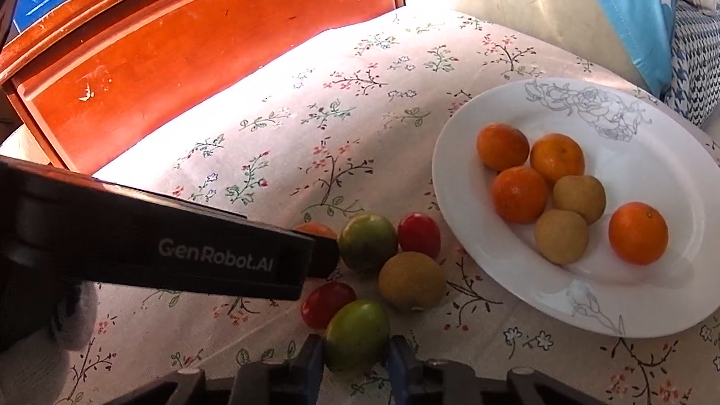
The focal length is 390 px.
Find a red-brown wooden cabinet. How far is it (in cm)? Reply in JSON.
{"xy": [203, 33], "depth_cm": 32.3}
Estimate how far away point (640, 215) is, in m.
0.148
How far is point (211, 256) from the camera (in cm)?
9.8
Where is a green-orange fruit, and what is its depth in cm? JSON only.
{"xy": [368, 242], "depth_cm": 18.3}
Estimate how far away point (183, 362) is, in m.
0.186
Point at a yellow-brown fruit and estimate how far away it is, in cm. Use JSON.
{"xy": [412, 281], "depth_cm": 16.9}
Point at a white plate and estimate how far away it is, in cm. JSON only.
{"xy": [673, 153], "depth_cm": 19.1}
